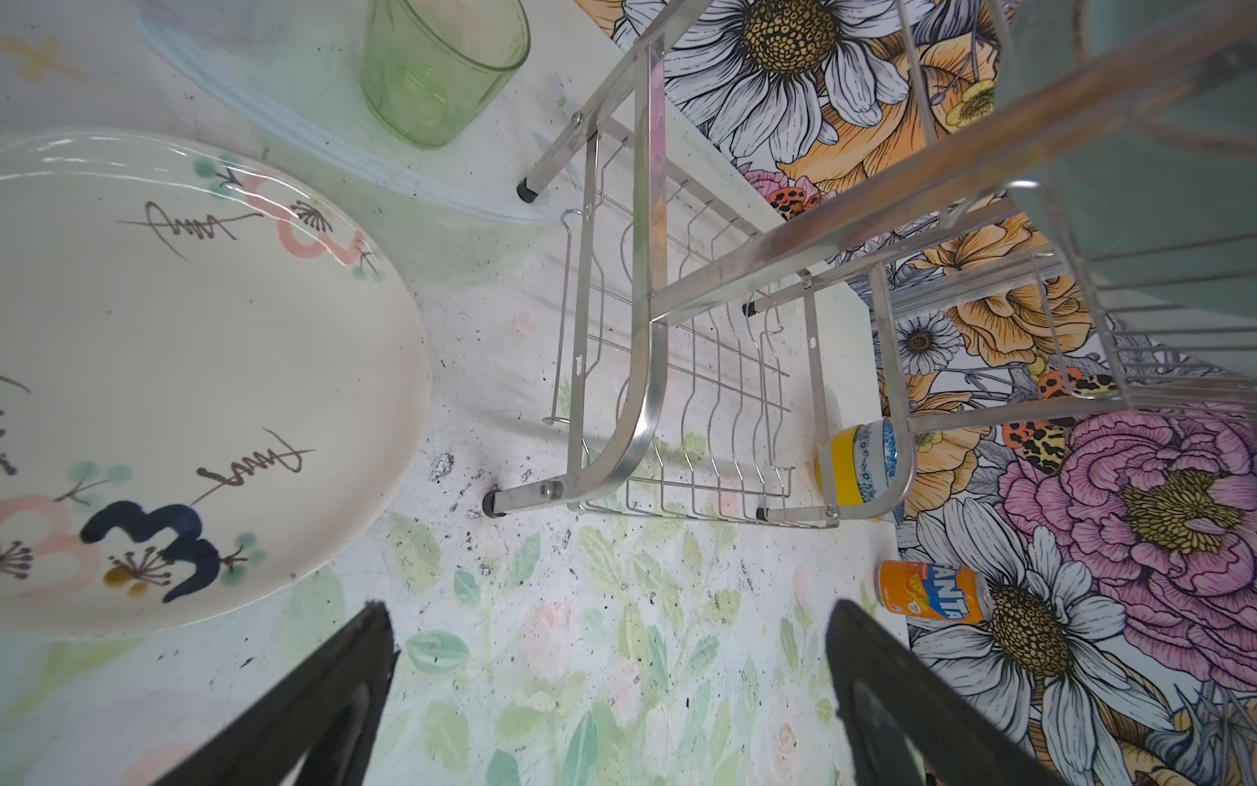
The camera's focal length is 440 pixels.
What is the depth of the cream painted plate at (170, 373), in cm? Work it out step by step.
True size ≈ 19.6 cm
Edges: (215, 148), (215, 615)
Size in pixels = 615 - 148 = 467 px
Depth = focal length * true size / size in pixels = 440 * 19.6 / 467 = 18.5 cm
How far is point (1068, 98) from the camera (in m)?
0.092
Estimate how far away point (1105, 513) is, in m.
0.595
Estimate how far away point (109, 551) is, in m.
0.171
